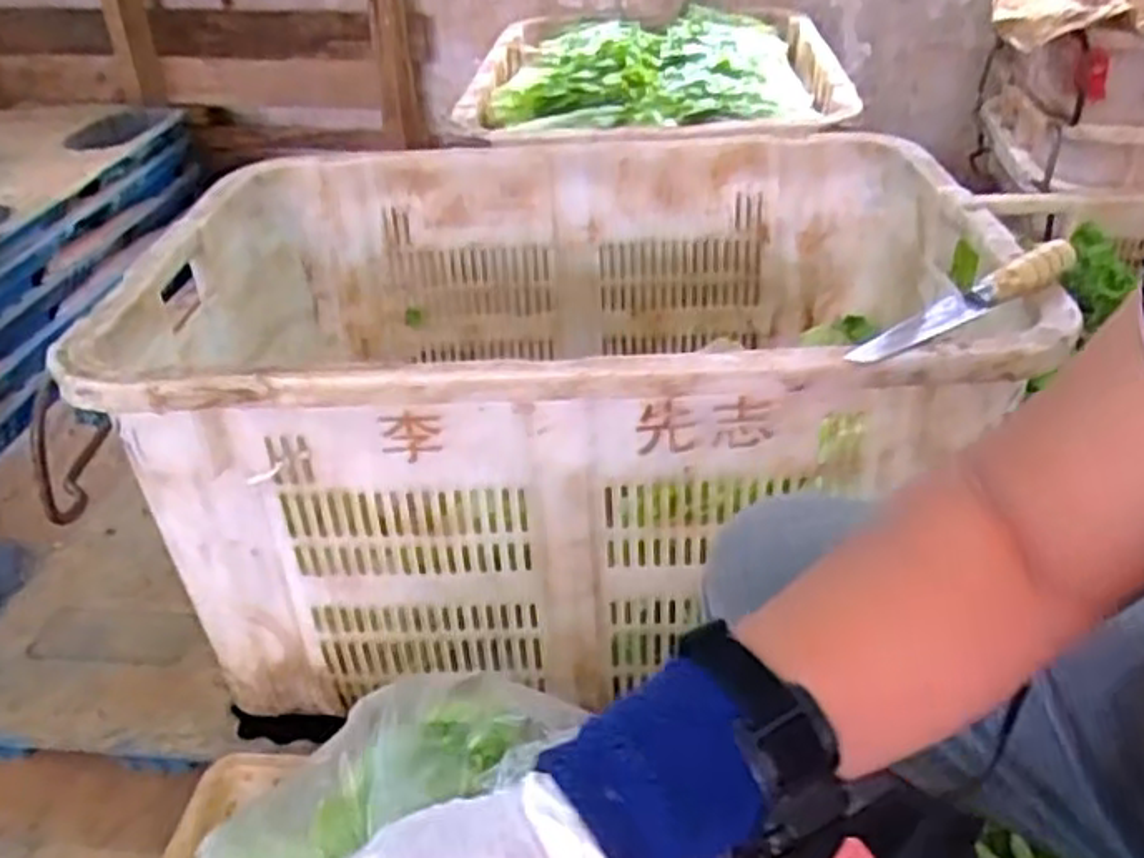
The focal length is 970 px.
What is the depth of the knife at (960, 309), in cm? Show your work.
Edges: (850, 361), (1075, 249)
Actual size parallel to the image plane ≈ 16.2 cm
Size in the image = √((1075 - 850)² + (361 - 249)²) = 251 px
Depth = focal length · actual size / size in the image = 970 · 16.2 / 251 = 62.6 cm
